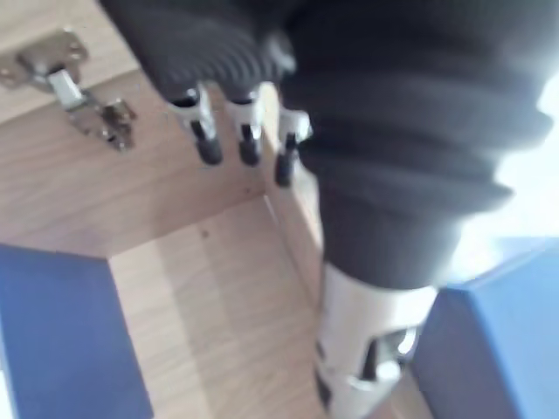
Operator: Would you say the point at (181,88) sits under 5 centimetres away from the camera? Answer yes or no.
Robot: no
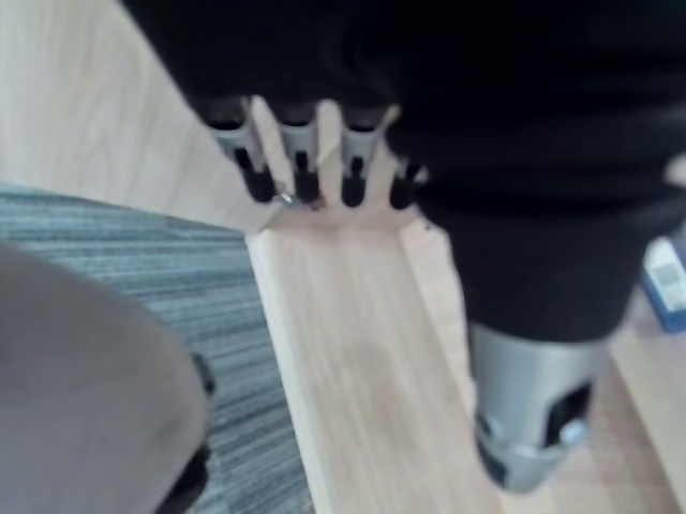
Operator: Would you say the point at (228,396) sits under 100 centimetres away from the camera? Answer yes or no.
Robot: yes
